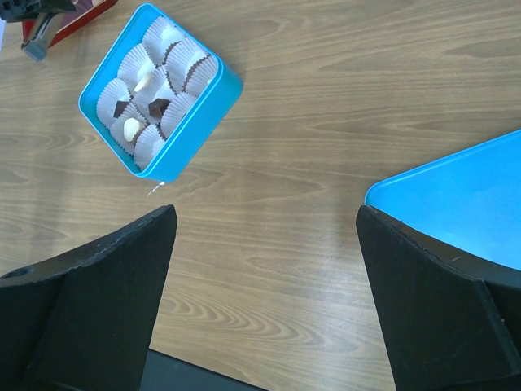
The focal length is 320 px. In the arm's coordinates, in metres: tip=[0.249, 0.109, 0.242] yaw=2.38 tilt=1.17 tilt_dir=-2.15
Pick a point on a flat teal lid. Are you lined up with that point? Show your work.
Flat teal lid: at (456, 204)
Going straight down, the gripper lands at: (343, 259)
Gap right in the image ≈ 0.116 m
Gap up in the image ≈ 0.050 m
Image right, in the arm's axes = (cos(yaw), sin(yaw)) = (cos(2.38), sin(2.38)) = (-0.724, 0.690)
Image up, in the arm's axes = (-sin(yaw), cos(yaw)) = (-0.690, -0.724)
Move = gap right × image right + gap up × image up = 0.116 × (-0.724, 0.690) + 0.050 × (-0.690, -0.724) = (-0.118, 0.044) m
Target = tip + move = (0.249, 0.109) + (-0.118, 0.044) = (0.131, 0.153) m
Length of the move = √((-0.118)² + 0.044²) = 0.126 m
Lined up (within 0.02 m)? 0.126 ≥ 0.02, so no
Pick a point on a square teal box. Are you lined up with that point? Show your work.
Square teal box: at (196, 122)
Going straight down, the gripper lands at: (343, 259)
Gap right in the image ≈ -0.168 m
Gap up in the image ≈ 0.177 m
Image right, in the arm's axes = (cos(yaw), sin(yaw)) = (cos(2.38), sin(2.38)) = (-0.724, 0.690)
Image up, in the arm's axes = (-sin(yaw), cos(yaw)) = (-0.690, -0.724)
Move = gap right × image right + gap up × image up = -0.168 × (-0.724, 0.690) + 0.177 × (-0.690, -0.724) = (0.000, -0.244) m
Target = tip + move = (0.249, 0.109) + (0.000, -0.244) = (0.249, -0.135) m
Length of the move = √(0.000² + (-0.244)²) = 0.244 m
Lined up (within 0.02 m)? 0.244 ≥ 0.02, so no
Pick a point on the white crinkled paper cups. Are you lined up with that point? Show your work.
White crinkled paper cups: at (142, 147)
Going straight down, the gripper lands at: (343, 259)
Gap right in the image ≈ -0.275 m
Gap up in the image ≈ 0.168 m
Image right, in the arm's axes = (cos(yaw), sin(yaw)) = (cos(2.38), sin(2.38)) = (-0.724, 0.690)
Image up, in the arm's axes = (-sin(yaw), cos(yaw)) = (-0.690, -0.724)
Move = gap right × image right + gap up × image up = -0.275 × (-0.724, 0.690) + 0.168 × (-0.690, -0.724) = (0.083, -0.311) m
Target = tip + move = (0.249, 0.109) + (0.083, -0.311) = (0.332, -0.202) m
Length of the move = √(0.083² + (-0.311)²) = 0.322 m
Lined up (within 0.02 m)? 0.322 ≥ 0.02, so no
